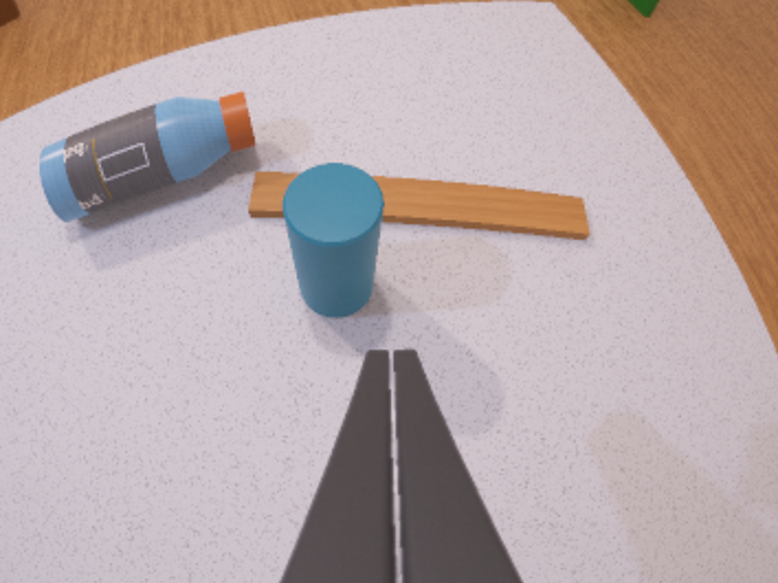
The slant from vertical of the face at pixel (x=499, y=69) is 90°.
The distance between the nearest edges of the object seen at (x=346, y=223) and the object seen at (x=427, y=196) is 0.7 inches.
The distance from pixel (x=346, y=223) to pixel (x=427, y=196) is 3.6 inches.
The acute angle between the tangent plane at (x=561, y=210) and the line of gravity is 90°.
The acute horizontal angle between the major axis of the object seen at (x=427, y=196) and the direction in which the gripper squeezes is 3°.
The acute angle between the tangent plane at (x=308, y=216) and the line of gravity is 90°.
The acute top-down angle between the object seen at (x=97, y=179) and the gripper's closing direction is 18°.
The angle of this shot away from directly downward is 24°.
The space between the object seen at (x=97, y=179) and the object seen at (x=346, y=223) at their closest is 2.6 inches.
